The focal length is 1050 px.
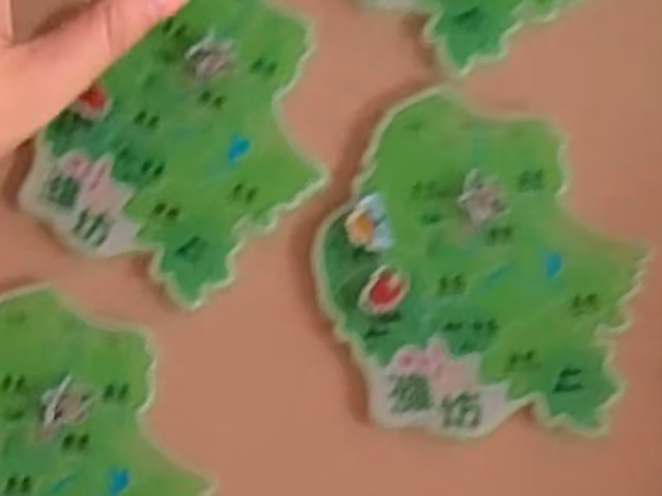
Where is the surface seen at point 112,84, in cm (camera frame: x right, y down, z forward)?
(-7.3, -5.4, 35.7)

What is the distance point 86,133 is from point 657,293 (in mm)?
193

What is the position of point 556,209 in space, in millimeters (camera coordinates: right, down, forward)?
(72, -12, 333)

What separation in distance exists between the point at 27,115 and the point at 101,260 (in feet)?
0.210

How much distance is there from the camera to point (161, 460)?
327 mm

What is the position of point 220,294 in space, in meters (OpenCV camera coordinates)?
(-0.035, 0.016, 0.337)

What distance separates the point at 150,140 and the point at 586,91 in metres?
0.143

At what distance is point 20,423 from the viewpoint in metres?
0.334

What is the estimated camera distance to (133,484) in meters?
0.327

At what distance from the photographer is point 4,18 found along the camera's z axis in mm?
287

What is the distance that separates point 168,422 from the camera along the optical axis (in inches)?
12.94

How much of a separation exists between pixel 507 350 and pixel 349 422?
55 mm

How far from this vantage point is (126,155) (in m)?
0.352

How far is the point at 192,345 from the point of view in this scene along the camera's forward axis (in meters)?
0.334

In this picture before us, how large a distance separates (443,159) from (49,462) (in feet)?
0.522

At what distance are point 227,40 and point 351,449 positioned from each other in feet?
0.464

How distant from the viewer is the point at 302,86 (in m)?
0.352

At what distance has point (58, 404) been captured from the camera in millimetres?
330
